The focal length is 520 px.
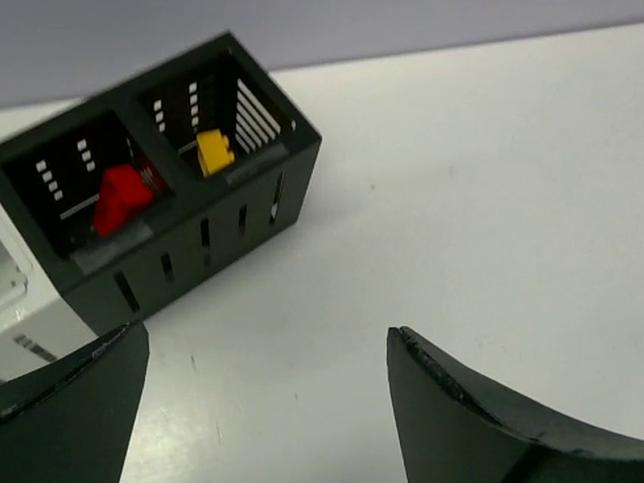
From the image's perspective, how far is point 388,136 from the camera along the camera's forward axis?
1.695 feet

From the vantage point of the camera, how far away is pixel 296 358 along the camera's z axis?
1.346 feet

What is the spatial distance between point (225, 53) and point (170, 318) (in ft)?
0.669

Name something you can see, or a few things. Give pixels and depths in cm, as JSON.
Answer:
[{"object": "yellow lego", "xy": [215, 152], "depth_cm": 40.8}, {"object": "red lego", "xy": [123, 197], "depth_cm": 34.5}, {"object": "black container", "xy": [149, 210], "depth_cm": 30.1}]

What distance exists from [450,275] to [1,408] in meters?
0.421

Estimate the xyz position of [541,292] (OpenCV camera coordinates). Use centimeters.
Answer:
(19.7, 4.6, 47.5)

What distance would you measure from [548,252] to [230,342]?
304 millimetres

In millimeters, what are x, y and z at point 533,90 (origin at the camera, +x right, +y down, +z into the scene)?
(225, -161, 576)

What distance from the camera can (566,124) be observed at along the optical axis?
1.850 ft

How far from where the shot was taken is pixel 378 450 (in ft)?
1.286

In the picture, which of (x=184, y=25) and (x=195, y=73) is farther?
(x=184, y=25)

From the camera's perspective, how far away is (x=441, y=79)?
55.9 centimetres

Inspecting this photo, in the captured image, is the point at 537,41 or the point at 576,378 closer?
the point at 576,378

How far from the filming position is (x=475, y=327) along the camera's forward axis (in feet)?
1.473

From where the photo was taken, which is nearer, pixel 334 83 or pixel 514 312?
pixel 514 312

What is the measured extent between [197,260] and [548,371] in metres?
0.307

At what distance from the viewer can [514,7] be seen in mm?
558

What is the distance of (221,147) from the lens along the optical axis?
1.348 feet
